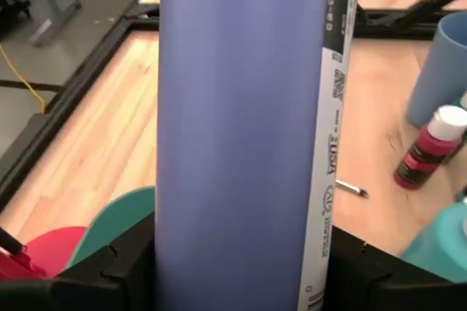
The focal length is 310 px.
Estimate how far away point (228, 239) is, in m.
0.064
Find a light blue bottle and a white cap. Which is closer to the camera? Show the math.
Light blue bottle: pixel (454, 249), depth ≈ 17.1 cm
White cap: pixel (449, 123), depth ≈ 27.9 cm
Depths: 17.1 < 27.9
Closer: light blue bottle
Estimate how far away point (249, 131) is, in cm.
6.1
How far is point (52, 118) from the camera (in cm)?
46.9
